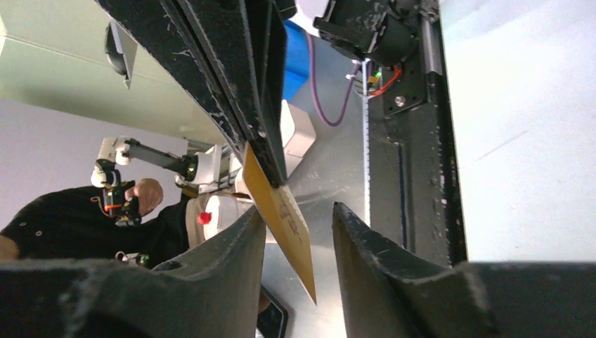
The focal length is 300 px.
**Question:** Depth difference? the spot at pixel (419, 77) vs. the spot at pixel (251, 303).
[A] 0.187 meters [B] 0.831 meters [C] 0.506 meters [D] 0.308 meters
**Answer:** D

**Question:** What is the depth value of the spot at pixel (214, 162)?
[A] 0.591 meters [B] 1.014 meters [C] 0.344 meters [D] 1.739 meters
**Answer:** B

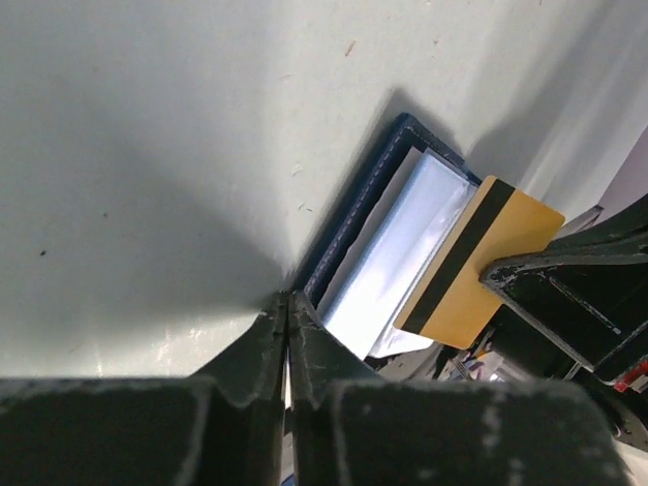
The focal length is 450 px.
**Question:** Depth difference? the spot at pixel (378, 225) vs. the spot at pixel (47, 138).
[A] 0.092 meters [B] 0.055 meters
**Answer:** A

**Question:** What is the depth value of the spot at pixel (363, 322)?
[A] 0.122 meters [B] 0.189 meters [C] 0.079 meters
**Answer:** B

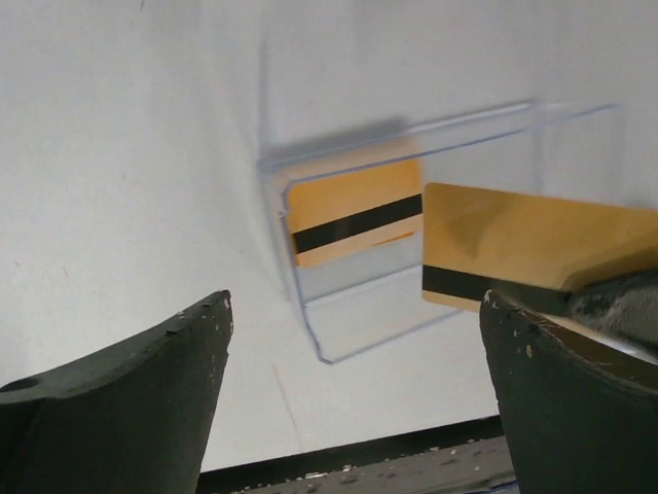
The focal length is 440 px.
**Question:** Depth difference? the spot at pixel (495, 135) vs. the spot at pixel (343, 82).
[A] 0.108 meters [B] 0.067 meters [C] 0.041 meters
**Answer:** C

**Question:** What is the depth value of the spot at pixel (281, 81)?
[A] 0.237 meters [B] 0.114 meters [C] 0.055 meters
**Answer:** A

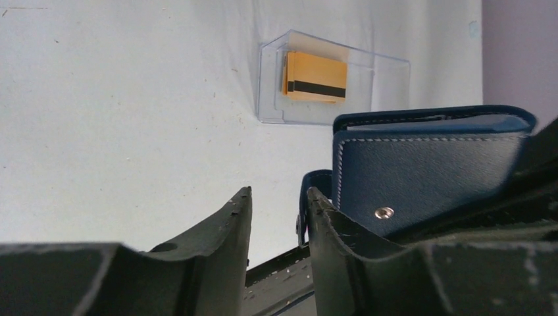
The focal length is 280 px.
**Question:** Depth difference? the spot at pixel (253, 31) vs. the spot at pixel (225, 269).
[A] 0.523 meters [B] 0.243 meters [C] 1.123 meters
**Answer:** B

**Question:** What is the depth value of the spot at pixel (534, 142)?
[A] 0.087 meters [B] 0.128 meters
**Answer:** B

